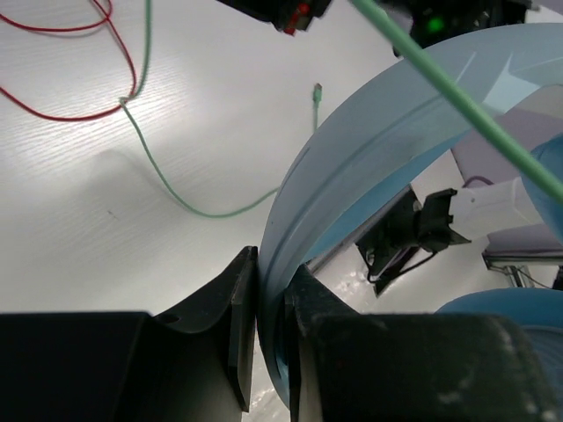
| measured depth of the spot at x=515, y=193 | 427 mm. |
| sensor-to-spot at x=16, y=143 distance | 331 mm. |
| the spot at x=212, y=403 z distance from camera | 66 mm. |
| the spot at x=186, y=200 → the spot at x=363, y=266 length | 325 mm. |
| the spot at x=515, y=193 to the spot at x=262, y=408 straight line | 425 mm. |
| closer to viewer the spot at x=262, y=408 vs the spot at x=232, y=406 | The spot at x=232, y=406. |
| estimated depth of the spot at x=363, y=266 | 591 mm. |
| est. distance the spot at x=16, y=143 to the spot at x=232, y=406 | 372 mm. |
